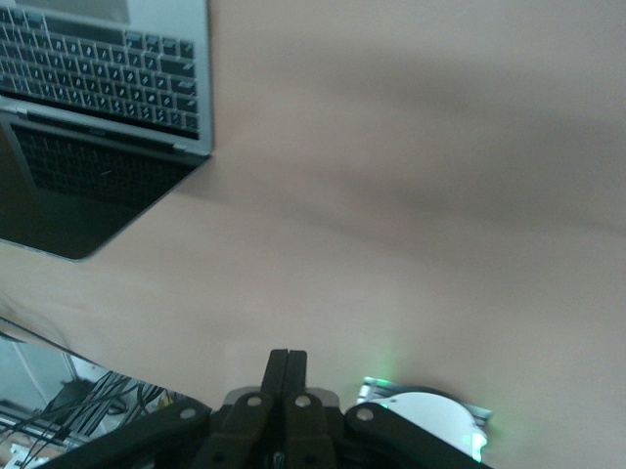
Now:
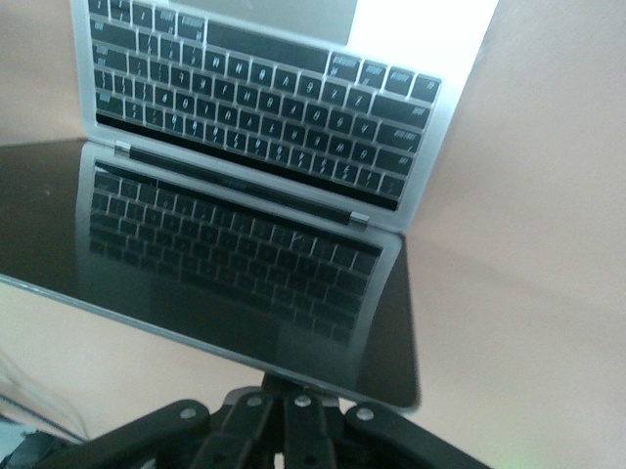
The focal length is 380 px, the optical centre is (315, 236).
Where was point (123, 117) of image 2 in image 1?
[15, 90]
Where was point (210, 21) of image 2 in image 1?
[46, 16]
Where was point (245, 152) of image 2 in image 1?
[97, 108]
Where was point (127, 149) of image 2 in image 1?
[25, 114]
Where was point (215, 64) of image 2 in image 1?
[58, 47]
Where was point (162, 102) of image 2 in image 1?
[35, 76]
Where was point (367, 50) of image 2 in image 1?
[144, 26]
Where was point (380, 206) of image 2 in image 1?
[189, 137]
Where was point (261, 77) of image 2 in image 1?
[88, 53]
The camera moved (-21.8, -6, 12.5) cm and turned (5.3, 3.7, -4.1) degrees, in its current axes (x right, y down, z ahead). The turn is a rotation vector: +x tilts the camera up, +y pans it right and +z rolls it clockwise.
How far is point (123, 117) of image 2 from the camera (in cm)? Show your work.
Match in image 1: (15, 90)
Lens distortion: small
With the camera's turn undone = (15, 90) rotated by (-5.3, -3.7, 4.1) degrees = (-5, 100)
Parallax in x = -5 - 123 = -128 px
Pixels from centre = -5 - 315 = -320 px
Depth = (focal length × move right - pixels from centre × move ahead) / parallax = (380 × (-21.8) - (-320) × 12.5) / (-128) = (-8284 - (-4000)) / (-128) = -4284 / (-128) = 33.5 cm
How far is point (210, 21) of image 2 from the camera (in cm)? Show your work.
Match in image 1: (46, 16)
Lens distortion: small
With the camera's turn undone = (46, 16) rotated by (-5.3, -3.7, 4.1) degrees = (38, 33)
Parallax in x = 38 - 210 = -172 px
Pixels from centre = 38 - 315 = -277 px
Depth = (focal length × move right - pixels from centre × move ahead) / parallax = (380 × (-21.8) - (-277) × 12.5) / (-172) = (-8284 - (-3462.5)) / (-172) = -4821.5 / (-172) = 28.0 cm
